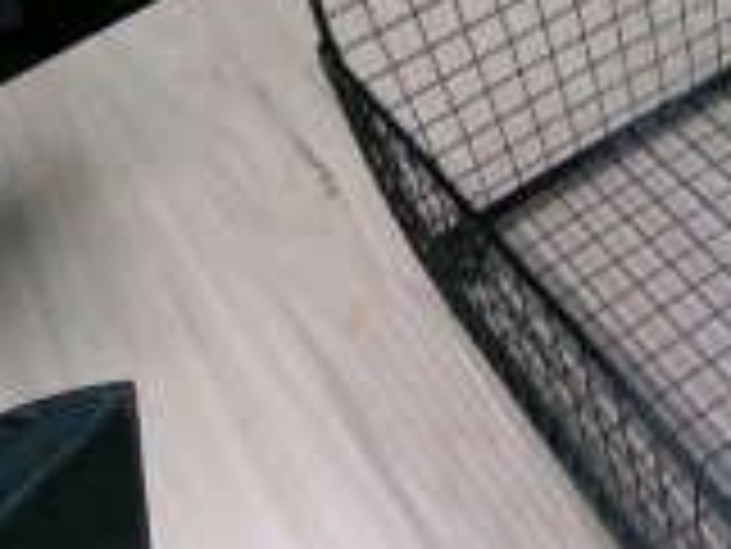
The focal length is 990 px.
[request] What's the distance from my viewpoint to pixel (274,233) (centimetres)? Format: JSON
[reply] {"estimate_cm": 39.9}
[request] Does pixel (360,201) lie beyond 20 centimetres of the camera? Format: JSON
[reply] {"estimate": true}
[request] Say how far pixel (279,292) is from pixel (547,188). Answer in centimetres. Format: JSON
[reply] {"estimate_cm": 10.7}
[request] Determine the distance from pixel (11,356) to pixel (719,79). Answer in centimetres. Format: JSON
[reply] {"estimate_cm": 29.2}
[request] How far is pixel (360,201) away from pixel (379,401) (centimetres)? Format: JSON
[reply] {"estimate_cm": 9.6}
[request] Determine whether pixel (379,401) is located at a distance greater than 17 centimetres from the camera. Format: JSON
[reply] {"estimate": true}
[request] What's the z-distance of pixel (11,356) from the camera (centimetres)? Format: JSON
[reply] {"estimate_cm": 40.4}
[request] Pixel (547,188) — depth (centimetres)? Format: JSON
[reply] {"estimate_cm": 35.9}
